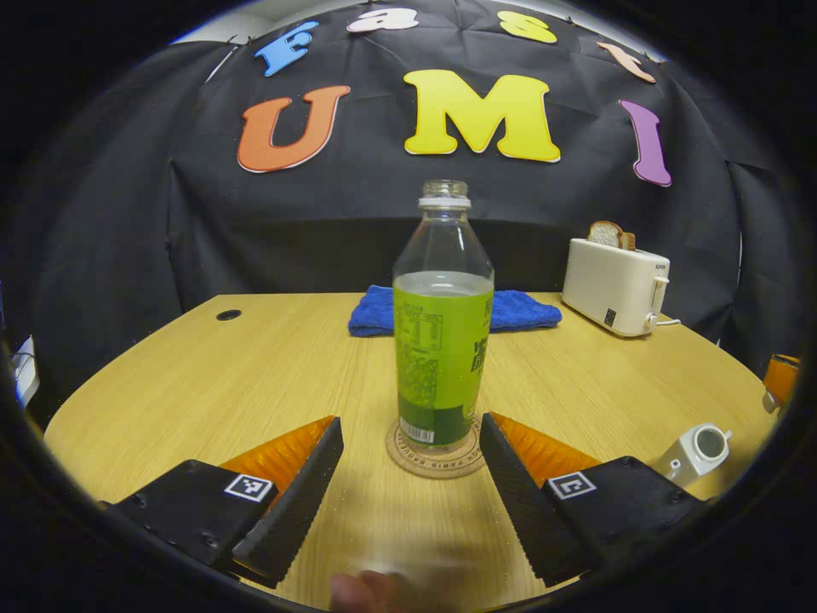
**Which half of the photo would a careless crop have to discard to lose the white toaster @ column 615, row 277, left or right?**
right

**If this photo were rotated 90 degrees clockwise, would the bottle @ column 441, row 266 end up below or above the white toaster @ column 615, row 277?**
above

